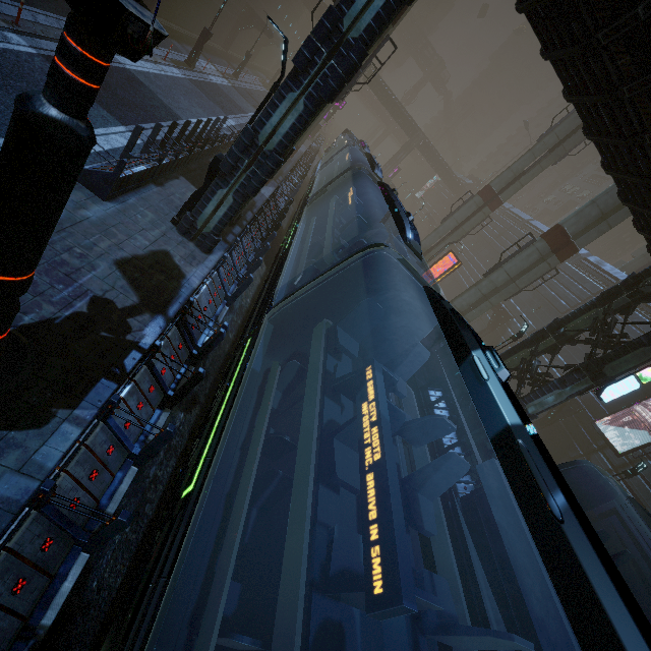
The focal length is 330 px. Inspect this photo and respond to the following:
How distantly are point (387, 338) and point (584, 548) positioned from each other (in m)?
4.77

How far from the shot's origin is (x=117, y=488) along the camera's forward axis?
471 centimetres

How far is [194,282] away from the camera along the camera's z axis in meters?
8.95

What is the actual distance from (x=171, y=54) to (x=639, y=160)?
82.2 ft

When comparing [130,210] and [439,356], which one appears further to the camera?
[439,356]

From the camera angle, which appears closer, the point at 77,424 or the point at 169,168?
the point at 77,424

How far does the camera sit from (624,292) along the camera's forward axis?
1300 cm

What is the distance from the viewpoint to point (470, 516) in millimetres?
8000

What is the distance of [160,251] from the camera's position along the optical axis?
8.69 m

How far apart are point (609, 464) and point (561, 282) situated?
58.2ft

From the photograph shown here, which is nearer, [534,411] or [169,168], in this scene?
[169,168]

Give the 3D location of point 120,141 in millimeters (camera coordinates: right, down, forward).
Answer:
(-6602, -5914, 10484)

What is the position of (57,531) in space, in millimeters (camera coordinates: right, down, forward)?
(-3106, 2387, 3771)

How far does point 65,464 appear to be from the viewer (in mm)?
3650

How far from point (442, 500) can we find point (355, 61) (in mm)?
13506

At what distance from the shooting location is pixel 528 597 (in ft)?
9.82

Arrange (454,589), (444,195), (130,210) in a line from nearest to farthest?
(454,589)
(130,210)
(444,195)

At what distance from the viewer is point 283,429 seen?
6.08 metres

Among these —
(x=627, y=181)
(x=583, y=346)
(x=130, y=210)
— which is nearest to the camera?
(x=130, y=210)

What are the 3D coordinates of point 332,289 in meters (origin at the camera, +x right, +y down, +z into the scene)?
(0.12, -0.67, 6.03)

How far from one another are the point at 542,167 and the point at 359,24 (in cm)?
2642

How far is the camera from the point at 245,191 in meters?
8.95

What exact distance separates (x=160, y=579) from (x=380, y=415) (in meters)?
2.85
